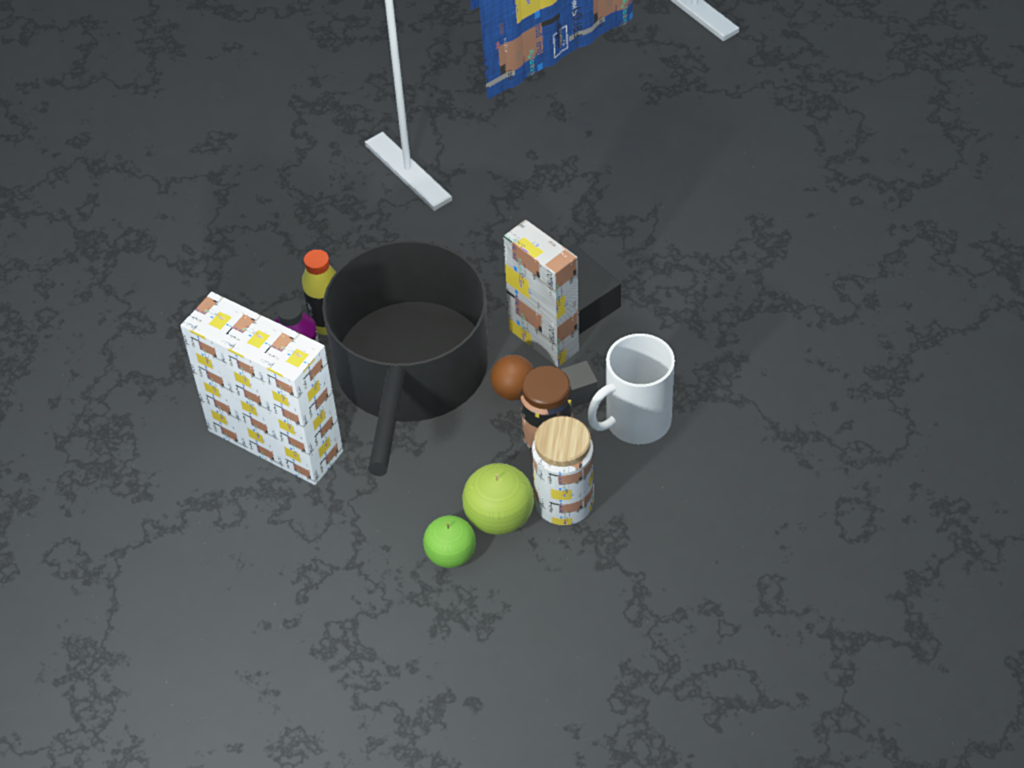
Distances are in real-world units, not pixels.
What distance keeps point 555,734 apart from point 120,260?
0.91m

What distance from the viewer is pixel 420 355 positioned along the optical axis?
2460 mm

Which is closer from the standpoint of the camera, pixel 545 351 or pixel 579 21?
pixel 545 351

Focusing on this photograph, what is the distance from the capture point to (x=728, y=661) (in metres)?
2.18

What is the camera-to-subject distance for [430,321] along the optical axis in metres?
2.49

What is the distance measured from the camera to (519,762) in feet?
6.93

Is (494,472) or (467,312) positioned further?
(467,312)

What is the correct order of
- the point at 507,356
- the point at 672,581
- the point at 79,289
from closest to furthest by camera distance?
the point at 672,581
the point at 507,356
the point at 79,289

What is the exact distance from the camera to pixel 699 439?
7.769 ft

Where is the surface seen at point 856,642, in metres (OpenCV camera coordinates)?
(0.387, 0.290, 2.187)

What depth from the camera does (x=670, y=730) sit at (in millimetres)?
2128

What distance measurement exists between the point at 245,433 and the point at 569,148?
2.119 feet

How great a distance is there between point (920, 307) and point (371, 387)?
0.71 metres

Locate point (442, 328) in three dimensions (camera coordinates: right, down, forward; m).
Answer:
(-0.089, -0.071, 2.486)

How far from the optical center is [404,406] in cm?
237.5

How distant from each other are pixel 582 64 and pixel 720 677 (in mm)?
1006

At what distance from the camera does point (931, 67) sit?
2.75m
